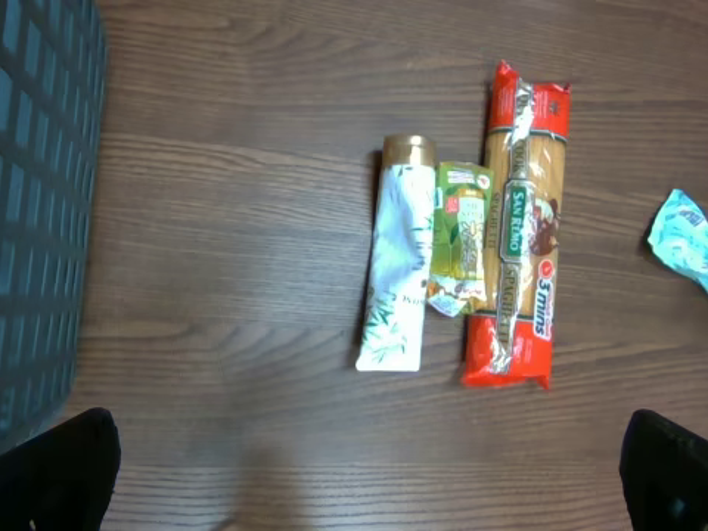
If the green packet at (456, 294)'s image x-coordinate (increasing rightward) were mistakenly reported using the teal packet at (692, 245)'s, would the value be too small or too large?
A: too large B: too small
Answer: A
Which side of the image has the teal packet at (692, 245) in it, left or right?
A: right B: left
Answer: A
